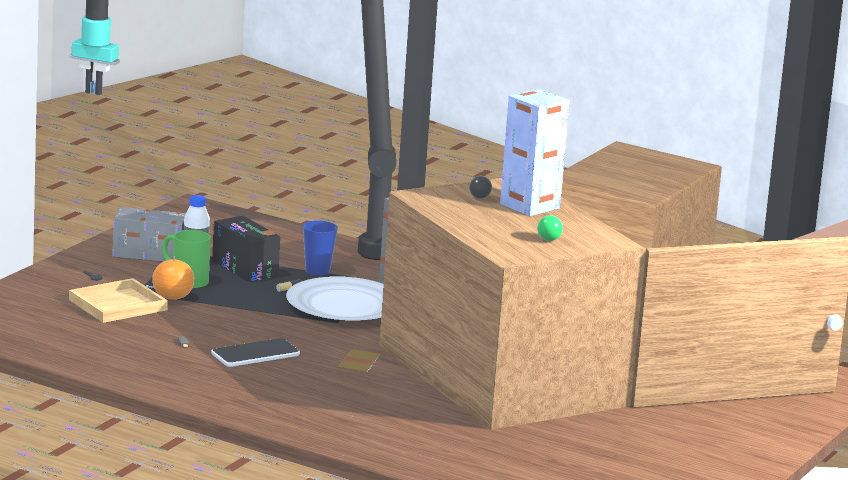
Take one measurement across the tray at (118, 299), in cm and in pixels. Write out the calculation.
True span ≈ 14.5 cm
Edges: (80, 307), (156, 293)
Apparent span = √((156 − 80)² + (307 − 293)²) = 77 px
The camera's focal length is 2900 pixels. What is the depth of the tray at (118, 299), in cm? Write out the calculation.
Distance = focal length × true span ÷ apparent span = 2900 × 14.5 ÷ 77 = 546.1 cm
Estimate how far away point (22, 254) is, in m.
7.59
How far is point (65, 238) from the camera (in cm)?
791.9
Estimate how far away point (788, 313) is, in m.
4.94
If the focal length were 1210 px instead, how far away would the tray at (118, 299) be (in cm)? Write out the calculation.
Distance = focal length × true span ÷ apparent span = 1210 × 14.5 ÷ 77 = 227.9 cm
